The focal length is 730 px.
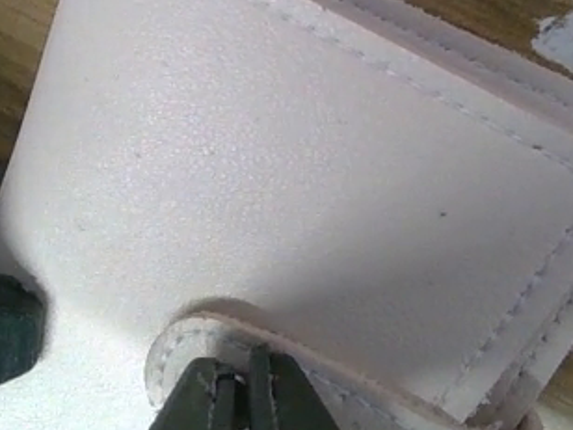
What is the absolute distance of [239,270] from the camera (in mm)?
93

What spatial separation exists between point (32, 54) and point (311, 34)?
2.14 inches

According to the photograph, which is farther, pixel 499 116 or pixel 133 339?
pixel 133 339

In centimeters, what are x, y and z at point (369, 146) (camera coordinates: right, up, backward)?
(0.9, 0.8, -8.3)

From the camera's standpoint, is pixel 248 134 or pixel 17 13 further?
pixel 17 13

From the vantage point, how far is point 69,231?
101mm

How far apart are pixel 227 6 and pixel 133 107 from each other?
1.8 centimetres

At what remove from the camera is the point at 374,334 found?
0.09 meters

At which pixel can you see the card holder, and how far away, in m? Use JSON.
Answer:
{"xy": [294, 179], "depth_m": 0.087}

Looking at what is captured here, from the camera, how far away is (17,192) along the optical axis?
10.3cm

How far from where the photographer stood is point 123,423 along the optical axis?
0.356ft

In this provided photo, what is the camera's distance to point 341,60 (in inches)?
3.21

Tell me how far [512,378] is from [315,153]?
0.04 m

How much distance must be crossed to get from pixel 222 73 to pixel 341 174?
0.02 meters

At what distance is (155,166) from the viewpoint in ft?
0.30

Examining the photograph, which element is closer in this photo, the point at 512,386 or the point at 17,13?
the point at 512,386

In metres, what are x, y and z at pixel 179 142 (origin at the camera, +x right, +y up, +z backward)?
(-0.013, 0.009, -0.090)

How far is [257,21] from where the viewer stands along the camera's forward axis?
0.271 ft
